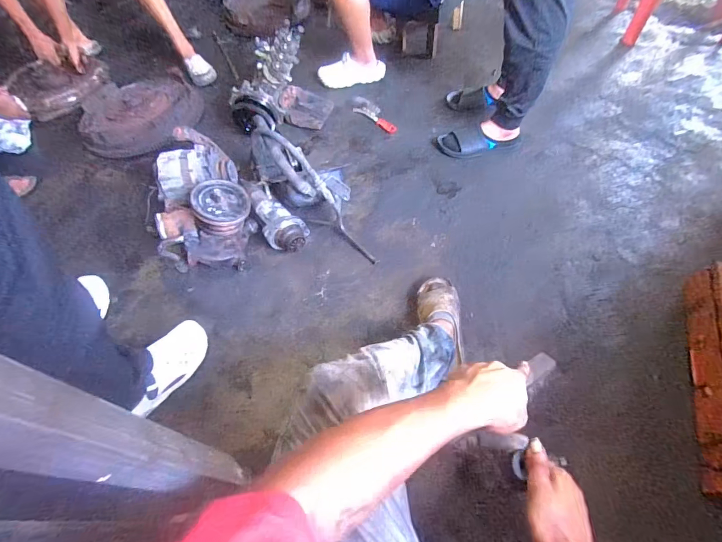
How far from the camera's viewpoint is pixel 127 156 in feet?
4.393

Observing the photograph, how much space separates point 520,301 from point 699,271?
0.447 meters

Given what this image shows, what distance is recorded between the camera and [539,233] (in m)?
1.105

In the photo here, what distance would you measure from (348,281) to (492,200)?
55.4 centimetres

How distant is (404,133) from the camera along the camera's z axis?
139.5 cm

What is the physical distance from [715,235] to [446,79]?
1.181 metres

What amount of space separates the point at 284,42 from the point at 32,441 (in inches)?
55.14

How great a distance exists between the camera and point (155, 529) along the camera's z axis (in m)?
0.349

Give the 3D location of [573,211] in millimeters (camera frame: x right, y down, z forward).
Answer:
(681, -191, 1147)

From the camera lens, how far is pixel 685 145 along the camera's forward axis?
50.60 inches

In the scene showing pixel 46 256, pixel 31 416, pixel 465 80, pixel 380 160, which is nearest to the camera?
pixel 31 416

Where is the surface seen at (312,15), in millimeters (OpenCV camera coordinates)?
(-281, -1466, 2054)

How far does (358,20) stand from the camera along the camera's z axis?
4.417 ft

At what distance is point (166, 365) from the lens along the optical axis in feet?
2.820

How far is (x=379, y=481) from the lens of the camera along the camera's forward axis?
0.321 meters

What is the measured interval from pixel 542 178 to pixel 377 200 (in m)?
0.571

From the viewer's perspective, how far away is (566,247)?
1066 mm

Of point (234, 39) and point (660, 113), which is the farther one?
point (234, 39)

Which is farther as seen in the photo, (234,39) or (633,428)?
(234,39)

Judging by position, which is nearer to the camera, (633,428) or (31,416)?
(31,416)

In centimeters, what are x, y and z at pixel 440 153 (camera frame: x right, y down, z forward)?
(29.1, -42.9, 130.8)

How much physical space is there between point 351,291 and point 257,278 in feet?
0.934

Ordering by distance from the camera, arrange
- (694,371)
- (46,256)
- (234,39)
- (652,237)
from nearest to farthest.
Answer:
(46,256)
(694,371)
(652,237)
(234,39)
